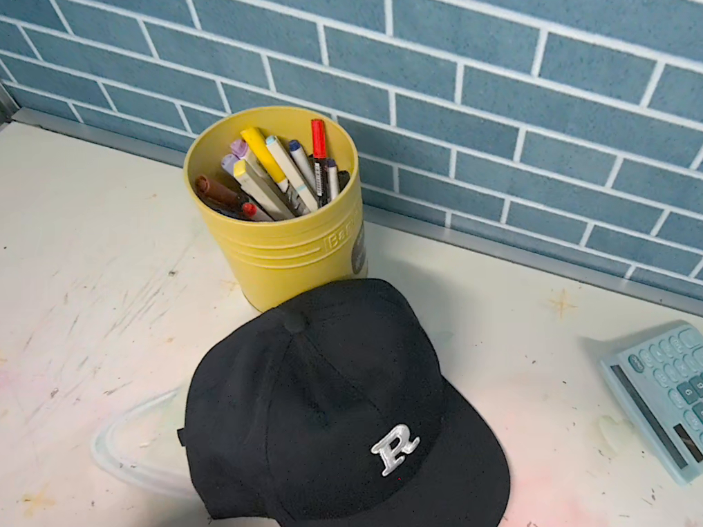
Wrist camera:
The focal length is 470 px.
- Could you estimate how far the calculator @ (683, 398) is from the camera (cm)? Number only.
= 36.3
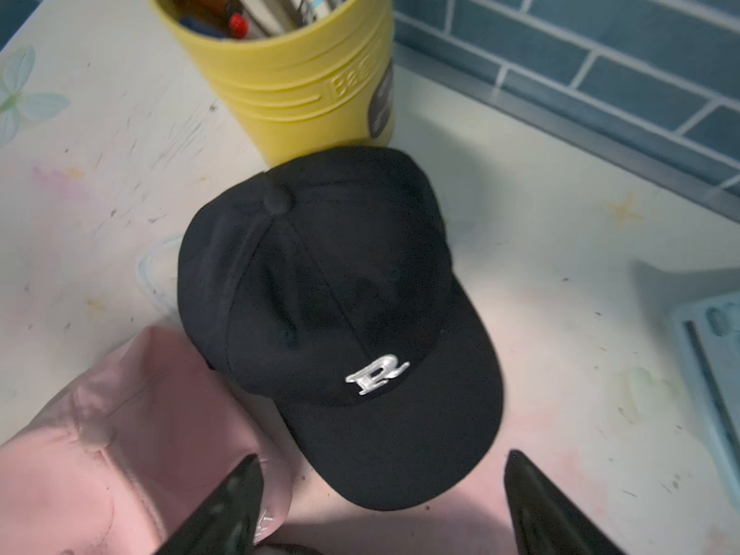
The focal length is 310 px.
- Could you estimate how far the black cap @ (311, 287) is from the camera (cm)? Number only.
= 17.4
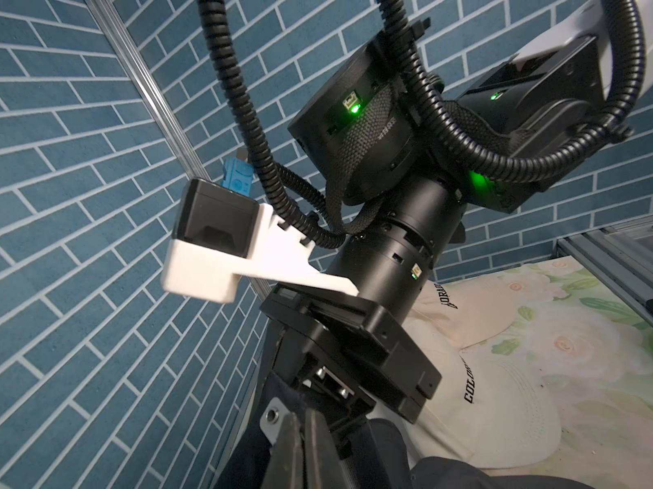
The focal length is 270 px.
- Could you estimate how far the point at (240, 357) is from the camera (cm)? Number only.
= 67.3
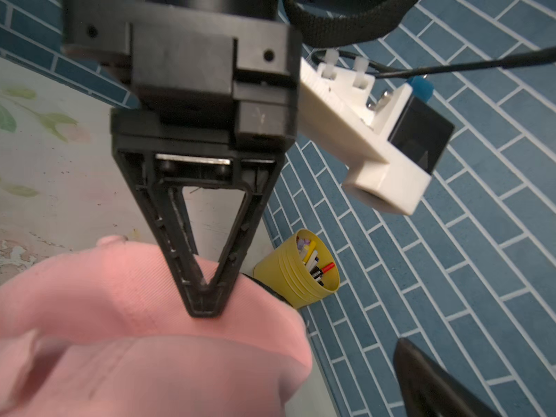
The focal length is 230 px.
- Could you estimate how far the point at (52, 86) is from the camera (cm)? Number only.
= 41.4
